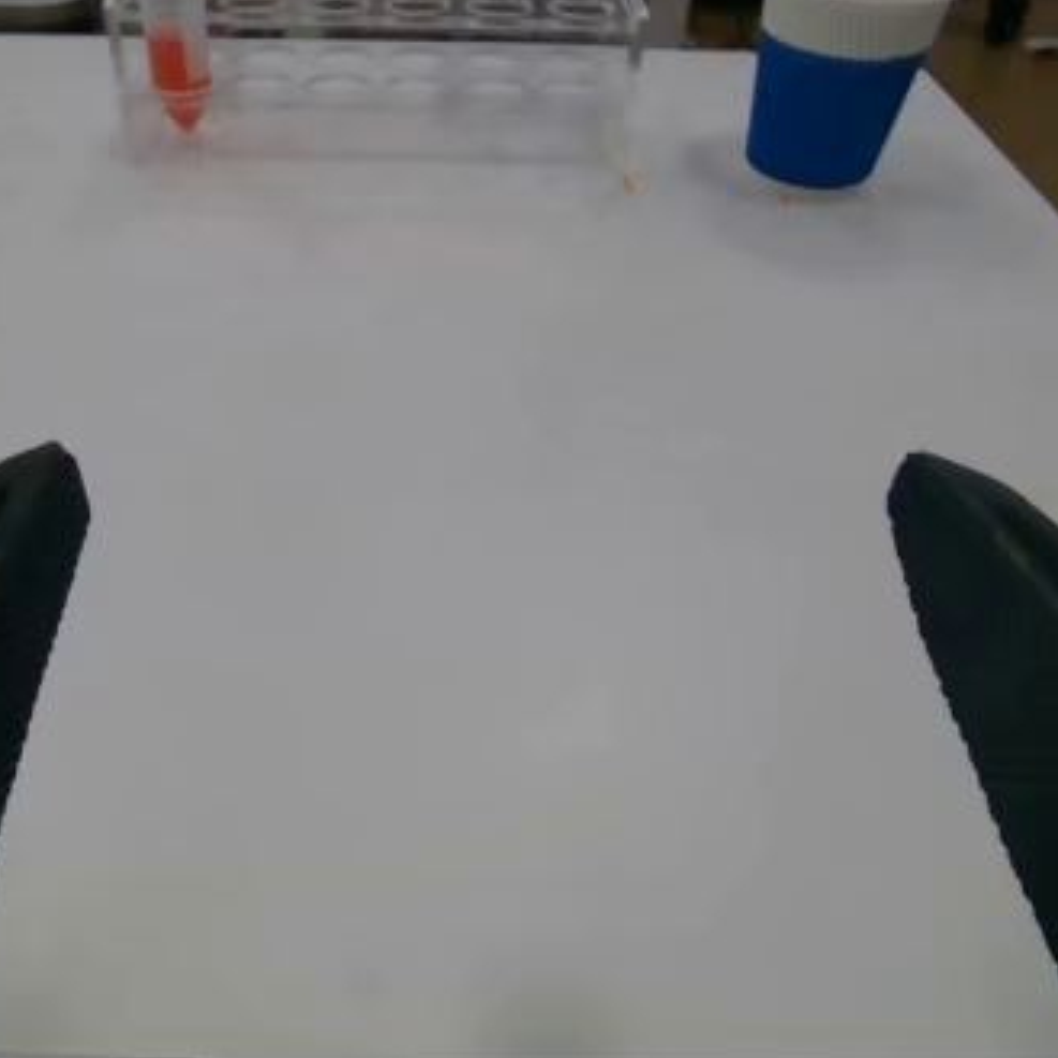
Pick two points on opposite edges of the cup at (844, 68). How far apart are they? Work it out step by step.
True span ≈ 6.4 cm
Edges: (760, 59), (913, 76)
Apparent span = √((913 - 760)² + (76 - 59)²) = 154 px
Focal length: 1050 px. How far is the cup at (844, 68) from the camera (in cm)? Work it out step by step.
Distance = focal length × true span / apparent span = 1050 × 6.4 / 154 = 43.6 cm
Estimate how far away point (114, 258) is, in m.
0.443
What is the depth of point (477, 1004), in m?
0.225
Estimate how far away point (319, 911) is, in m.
0.239
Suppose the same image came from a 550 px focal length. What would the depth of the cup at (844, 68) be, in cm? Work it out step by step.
Distance = focal length × true span / apparent span = 550 × 6.4 / 154 = 22.9 cm
